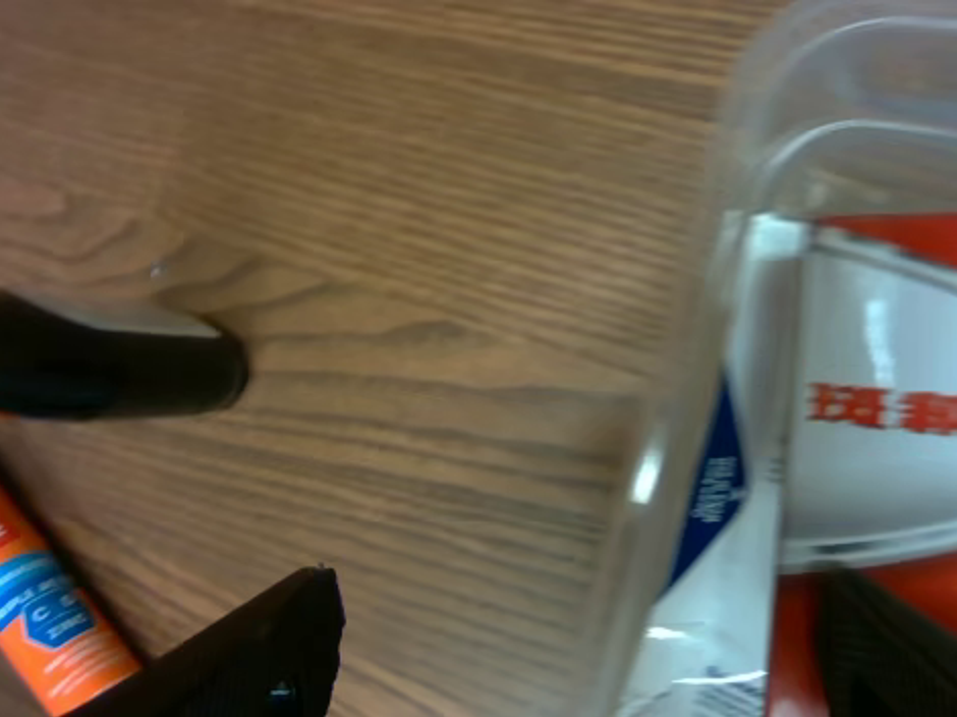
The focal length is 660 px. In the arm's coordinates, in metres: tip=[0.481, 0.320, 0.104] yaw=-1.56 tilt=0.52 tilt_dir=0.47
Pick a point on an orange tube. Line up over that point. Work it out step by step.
Orange tube: pixel (70, 654)
Going straight down, the gripper lands at: (658, 489)
Gap right in the image ≈ -0.204 m
Gap up in the image ≈ -0.065 m
Image right, in the arm's axes = (cos(yaw), sin(yaw)) = (cos(-1.56), sin(-1.56)) = (0.011, -1.000)
Image up, in the arm's axes = (-sin(yaw), cos(yaw)) = (1.000, 0.011)
Move = gap right * image right + gap up * image up = -0.204 * (0.011, -1.000) + (-0.065) * (1.000, 0.011) = (-0.067, 0.203) m
Goal = tip + move = (0.481, 0.320) + (-0.067, 0.203) = (0.414, 0.523) m
Length of the move = sqrt((-0.067)^2 + 0.203^2) = 0.214 m
Already lined up (within 0.02 m)? 0.214 >= 0.02, so no
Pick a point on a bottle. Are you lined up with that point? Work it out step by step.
Bottle: pixel (29, 355)
Going straight down, the gripper lands at: (658, 489)
Gap right in the image ≈ -0.158 m
Gap up in the image ≈ 0.039 m
Image right, in the arm's axes = (cos(yaw), sin(yaw)) = (cos(-1.56), sin(-1.56)) = (0.011, -1.000)
Image up, in the arm's axes = (-sin(yaw), cos(yaw)) = (1.000, 0.011)
Move = gap right * image right + gap up * image up = -0.158 * (0.011, -1.000) + 0.039 * (1.000, 0.011) = (0.037, 0.158) m
Goal = tip + move = (0.481, 0.320) + (0.037, 0.158) = (0.518, 0.478) m
Length of the move = sqrt(0.037^2 + 0.158^2) = 0.162 m
Lined up (within 0.02 m)? 0.162 >= 0.02, so no
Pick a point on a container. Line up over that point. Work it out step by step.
Container: pixel (915, 104)
Going straight down, the gripper lands at: (658, 489)
Gap right in the image ≈ 0.072 m
Gap up in the image ≈ 0.112 m
Image right, in the arm's axes = (cos(yaw), sin(yaw)) = (cos(-1.56), sin(-1.56)) = (0.011, -1.000)
Image up, in the arm's axes = (-sin(yaw), cos(yaw)) = (1.000, 0.011)
Move = gap right * image right + gap up * image up = 0.072 * (0.011, -1.000) + 0.112 * (1.000, 0.011) = (0.113, -0.071) m
Goal = tip + move = (0.481, 0.320) + (0.113, -0.071) = (0.594, 0.249) m
Length of the move = sqrt(0.113^2 + (-0.071)^2) = 0.133 m
Already lined up (within 0.02 m)? 0.133 >= 0.02, so no
